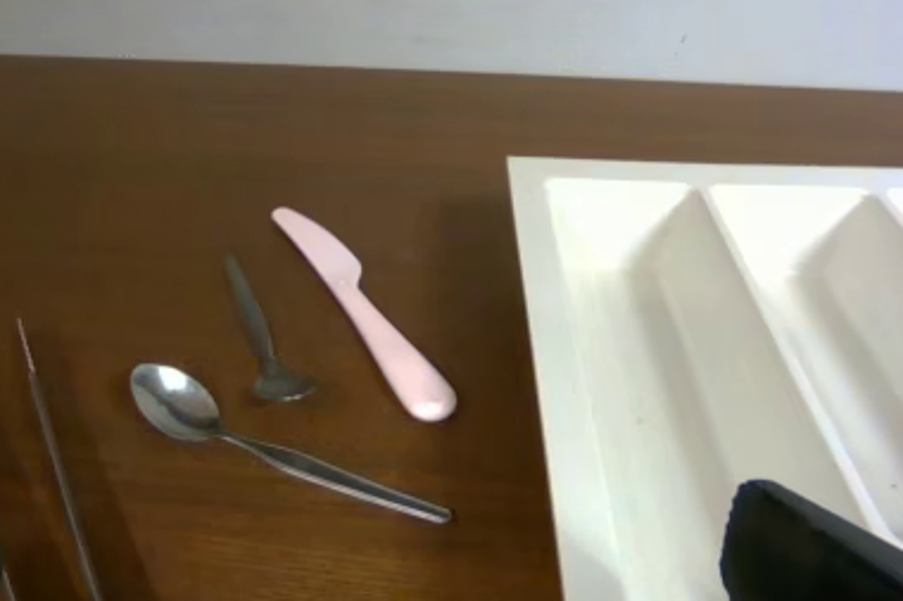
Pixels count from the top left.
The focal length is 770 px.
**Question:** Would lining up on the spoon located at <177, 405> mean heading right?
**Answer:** No.

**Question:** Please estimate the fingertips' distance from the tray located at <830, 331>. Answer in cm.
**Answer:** 34.4 cm.

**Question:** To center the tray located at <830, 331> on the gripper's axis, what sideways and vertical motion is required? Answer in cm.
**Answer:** 21.8 cm right, then 11.9 cm down.

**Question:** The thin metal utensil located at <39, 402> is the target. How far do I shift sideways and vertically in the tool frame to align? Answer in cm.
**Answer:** 14.1 cm left, then 13.1 cm down.

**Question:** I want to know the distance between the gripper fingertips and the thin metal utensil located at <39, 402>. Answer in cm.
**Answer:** 27.5 cm.

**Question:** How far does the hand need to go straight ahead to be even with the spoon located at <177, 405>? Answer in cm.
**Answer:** 19.5 cm.

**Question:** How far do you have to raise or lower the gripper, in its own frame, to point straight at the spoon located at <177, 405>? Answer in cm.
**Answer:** 13.0 cm down.

